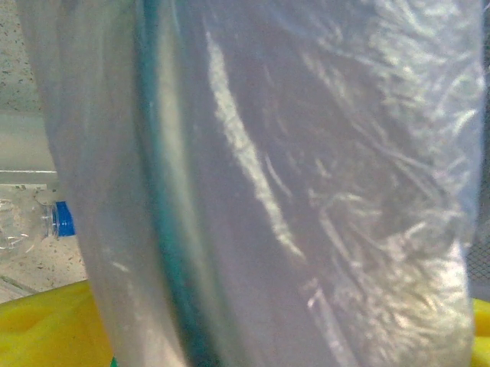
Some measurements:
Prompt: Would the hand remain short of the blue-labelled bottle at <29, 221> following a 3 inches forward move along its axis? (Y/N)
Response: Y

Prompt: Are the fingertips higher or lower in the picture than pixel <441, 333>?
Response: higher

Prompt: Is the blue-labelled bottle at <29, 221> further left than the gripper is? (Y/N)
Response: Y

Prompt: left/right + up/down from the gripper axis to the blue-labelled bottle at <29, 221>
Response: 7.4 inches to the left, then 2.8 inches down

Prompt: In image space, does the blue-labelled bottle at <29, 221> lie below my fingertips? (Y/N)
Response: N

